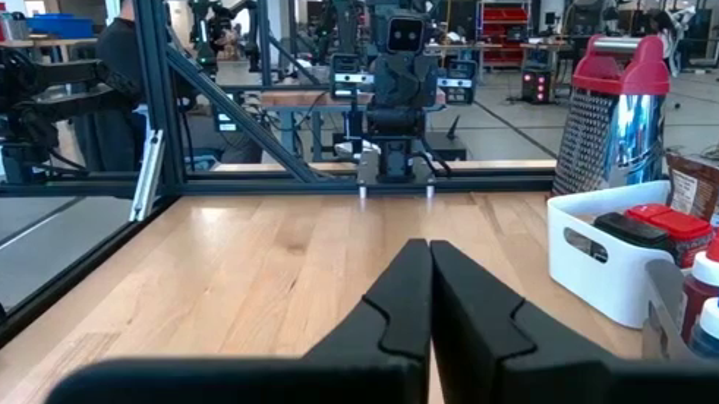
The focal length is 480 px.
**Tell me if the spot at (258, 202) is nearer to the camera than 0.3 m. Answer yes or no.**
no

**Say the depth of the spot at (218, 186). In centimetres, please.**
Approximately 78.8 cm.

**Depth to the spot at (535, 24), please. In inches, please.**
The spot at (535, 24) sits about 183.0 in away.

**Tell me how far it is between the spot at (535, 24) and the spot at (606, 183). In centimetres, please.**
roughly 466.1 cm

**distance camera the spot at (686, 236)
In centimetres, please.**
Maybe 39.4 cm.

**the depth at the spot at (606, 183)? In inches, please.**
Roughly 23.4 in.

